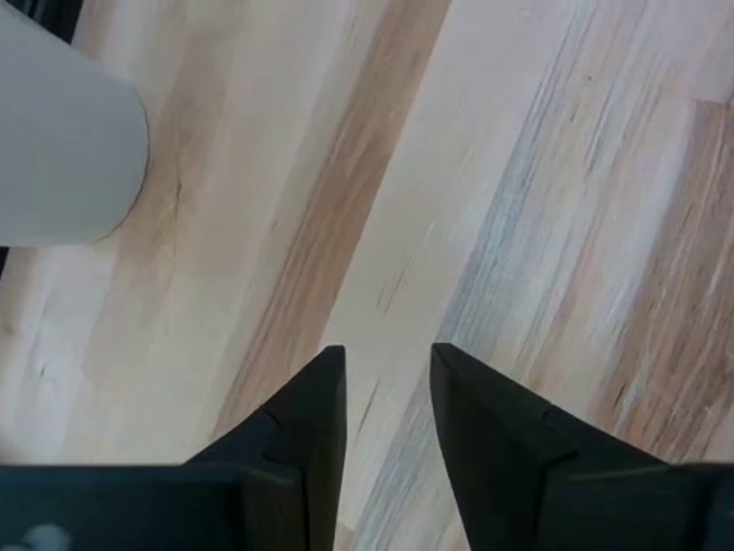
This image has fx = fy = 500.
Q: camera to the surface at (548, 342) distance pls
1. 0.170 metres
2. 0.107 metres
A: 1
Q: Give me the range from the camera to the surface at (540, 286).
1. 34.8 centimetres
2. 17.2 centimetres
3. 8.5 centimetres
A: 2
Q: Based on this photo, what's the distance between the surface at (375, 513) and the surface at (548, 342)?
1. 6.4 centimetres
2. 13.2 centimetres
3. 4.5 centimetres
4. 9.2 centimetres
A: 4
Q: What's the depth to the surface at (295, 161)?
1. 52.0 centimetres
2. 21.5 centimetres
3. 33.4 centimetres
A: 2
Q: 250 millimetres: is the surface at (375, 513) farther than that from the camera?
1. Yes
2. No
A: 2
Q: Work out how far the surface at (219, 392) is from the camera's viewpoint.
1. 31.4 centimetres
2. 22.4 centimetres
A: 2
